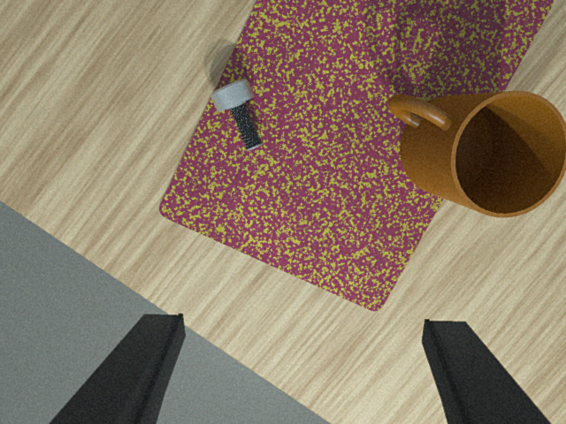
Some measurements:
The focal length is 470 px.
Could you estimate how far the bolt at <235, 102> is from the camera, in mm?
339
Camera distance of the mug at <490, 148>, in mm?
399
How much extra distance from the camera does the point at <3, 234> have compared with the point at <369, 114>, in mm?
591
What is the distance between the camera and the point at <34, 26>, in mm?
342
camera to the point at <340, 44> distance pls
I need it in mm.
369
